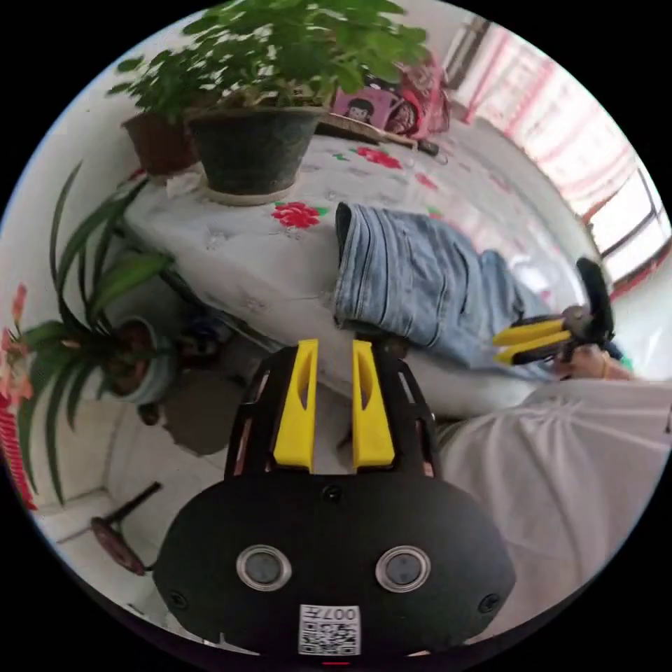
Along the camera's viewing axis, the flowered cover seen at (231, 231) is 311 mm out.
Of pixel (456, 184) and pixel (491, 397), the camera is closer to pixel (491, 397).
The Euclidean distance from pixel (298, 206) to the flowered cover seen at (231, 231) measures 157 mm.
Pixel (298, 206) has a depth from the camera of 372 mm.
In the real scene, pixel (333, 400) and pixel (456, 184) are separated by 1421 mm, point to point.
